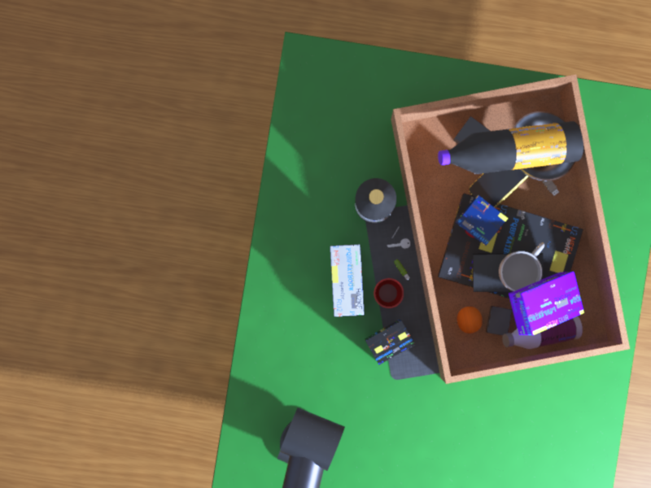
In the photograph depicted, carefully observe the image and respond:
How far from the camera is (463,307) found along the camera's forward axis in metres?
4.030

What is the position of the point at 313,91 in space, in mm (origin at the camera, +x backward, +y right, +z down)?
(-4050, -27, -347)

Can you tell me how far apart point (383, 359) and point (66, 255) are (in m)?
1.207

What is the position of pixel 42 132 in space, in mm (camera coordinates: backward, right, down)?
(-4738, -753, -298)

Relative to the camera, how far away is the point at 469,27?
473.0 cm

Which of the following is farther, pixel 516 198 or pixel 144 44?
pixel 144 44

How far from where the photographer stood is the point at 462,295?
403.1 cm

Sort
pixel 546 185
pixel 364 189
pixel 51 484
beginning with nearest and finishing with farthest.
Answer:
pixel 364 189 → pixel 546 185 → pixel 51 484

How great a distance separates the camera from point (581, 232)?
397.7 centimetres

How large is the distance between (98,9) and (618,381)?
5.690ft

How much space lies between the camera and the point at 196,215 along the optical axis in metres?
4.727

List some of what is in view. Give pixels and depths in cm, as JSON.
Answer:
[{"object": "bottle", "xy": [375, 200], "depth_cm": 372.9}, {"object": "cup", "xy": [388, 293], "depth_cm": 403.0}]

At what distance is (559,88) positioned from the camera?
12.898 ft

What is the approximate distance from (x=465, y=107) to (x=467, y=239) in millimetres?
294

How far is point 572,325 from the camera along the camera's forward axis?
13.004 feet

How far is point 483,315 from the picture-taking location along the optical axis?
4.029 m

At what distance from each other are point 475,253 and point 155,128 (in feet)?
3.744
